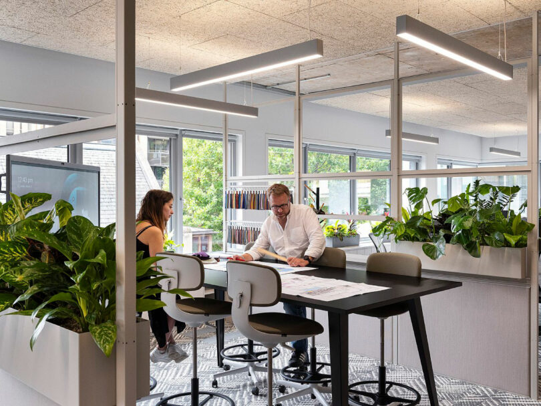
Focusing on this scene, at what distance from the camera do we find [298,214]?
399cm

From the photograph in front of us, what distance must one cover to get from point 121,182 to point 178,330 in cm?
214

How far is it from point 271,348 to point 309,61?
3.32m

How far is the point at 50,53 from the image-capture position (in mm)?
4840

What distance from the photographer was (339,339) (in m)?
2.49

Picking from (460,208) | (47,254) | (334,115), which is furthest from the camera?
(334,115)

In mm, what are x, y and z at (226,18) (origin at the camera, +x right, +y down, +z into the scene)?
(-348, -1447, 4043)

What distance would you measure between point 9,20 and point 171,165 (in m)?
2.48

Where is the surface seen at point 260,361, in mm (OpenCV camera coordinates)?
(-75, 1153, 3752)

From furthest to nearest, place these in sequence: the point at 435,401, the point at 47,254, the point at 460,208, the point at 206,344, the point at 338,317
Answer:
the point at 206,344 > the point at 460,208 > the point at 435,401 > the point at 338,317 > the point at 47,254

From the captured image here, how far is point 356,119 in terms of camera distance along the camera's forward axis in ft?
28.0

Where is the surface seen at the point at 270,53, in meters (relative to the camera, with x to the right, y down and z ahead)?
(0.00, -0.96, 3.32)

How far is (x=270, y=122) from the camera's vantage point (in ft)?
22.9

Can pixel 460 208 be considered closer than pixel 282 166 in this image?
Yes

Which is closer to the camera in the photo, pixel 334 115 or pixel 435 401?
pixel 435 401

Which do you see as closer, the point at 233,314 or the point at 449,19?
the point at 233,314

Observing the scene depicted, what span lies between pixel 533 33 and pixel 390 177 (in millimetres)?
1426

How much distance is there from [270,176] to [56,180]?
9.70 feet

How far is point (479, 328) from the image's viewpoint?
11.8 ft

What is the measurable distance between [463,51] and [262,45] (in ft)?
7.13

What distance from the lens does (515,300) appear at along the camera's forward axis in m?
3.47

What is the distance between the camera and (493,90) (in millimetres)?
7039

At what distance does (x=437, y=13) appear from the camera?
3957mm
